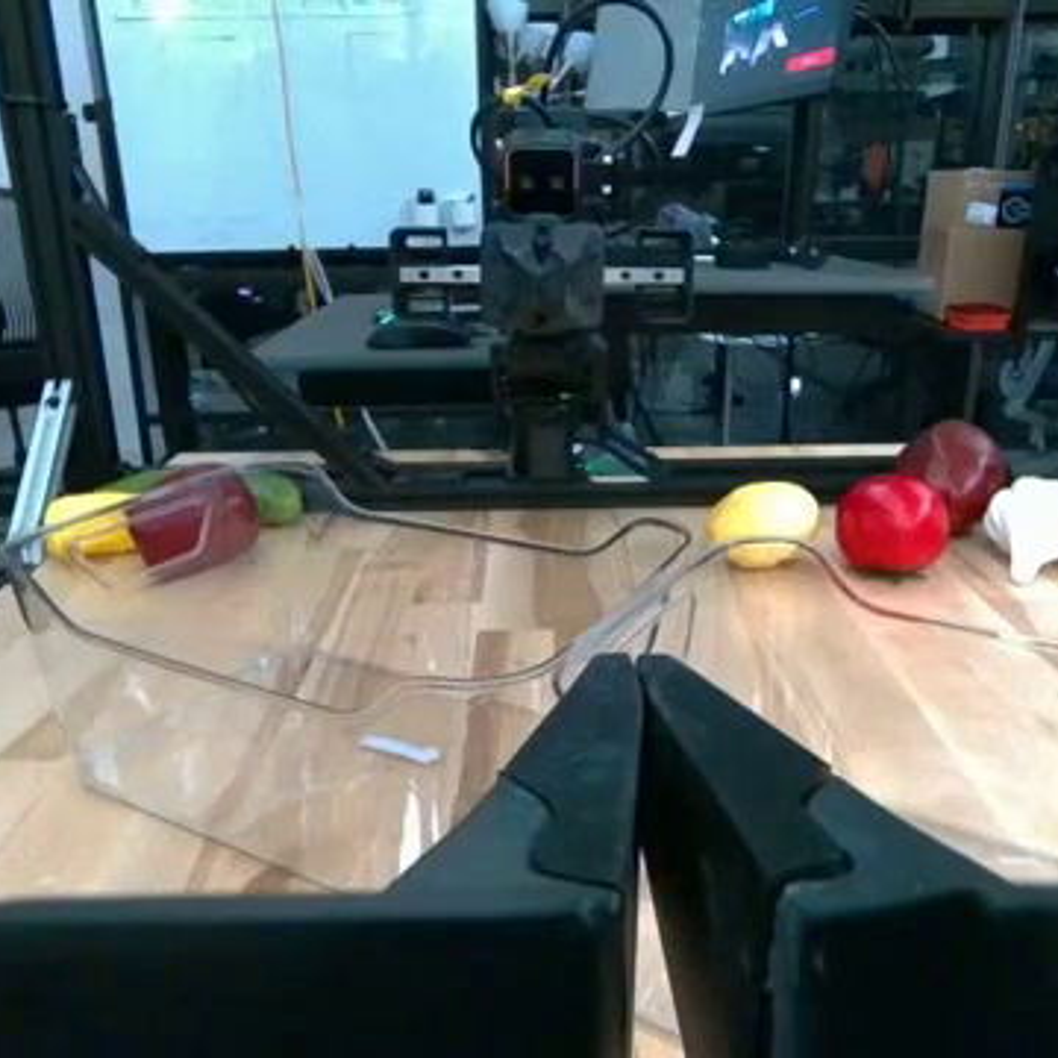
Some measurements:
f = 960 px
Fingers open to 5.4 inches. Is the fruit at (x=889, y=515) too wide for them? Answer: No.
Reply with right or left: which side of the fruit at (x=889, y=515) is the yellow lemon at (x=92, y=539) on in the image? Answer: left
